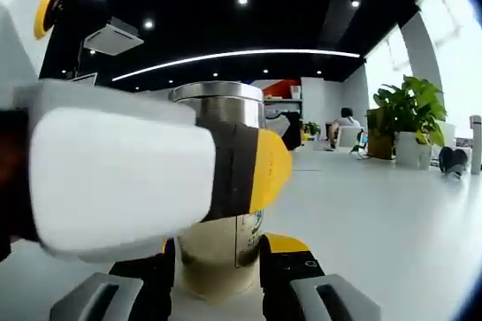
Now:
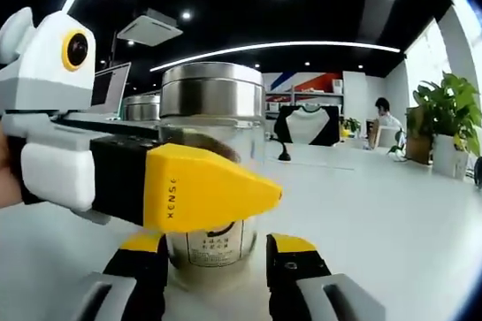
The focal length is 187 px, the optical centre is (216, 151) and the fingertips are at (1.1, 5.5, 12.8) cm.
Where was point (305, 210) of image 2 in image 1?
[286, 210]
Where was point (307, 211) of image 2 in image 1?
[289, 211]
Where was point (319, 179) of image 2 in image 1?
[293, 182]
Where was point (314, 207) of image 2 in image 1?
[294, 206]
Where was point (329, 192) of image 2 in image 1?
[303, 192]
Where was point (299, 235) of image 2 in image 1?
[291, 236]
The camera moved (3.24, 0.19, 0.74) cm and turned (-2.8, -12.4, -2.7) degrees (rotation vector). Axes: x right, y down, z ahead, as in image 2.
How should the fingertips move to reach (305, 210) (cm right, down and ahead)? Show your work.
In image 1: (286, 210)
Lens distortion: too large to triangulate
Depth: about 20.1 cm
Right of the camera: about 10.8 cm
Down from the camera: about 7.1 cm
From the fingertips = (right, down, depth) - fingertips = (10.8, 7.1, 20.1) - (1.1, 5.5, 12.8) = (9.7, 1.6, 7.3) cm
Between the fingers? no
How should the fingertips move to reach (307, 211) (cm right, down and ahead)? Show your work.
In image 1: (289, 211)
Lens distortion: too large to triangulate
Depth: about 19.6 cm
Right of the camera: about 10.8 cm
Down from the camera: about 7.2 cm
From the fingertips = (right, down, depth) - fingertips = (10.8, 7.2, 19.6) - (1.1, 5.5, 12.8) = (9.7, 1.7, 6.8) cm
Between the fingers? no
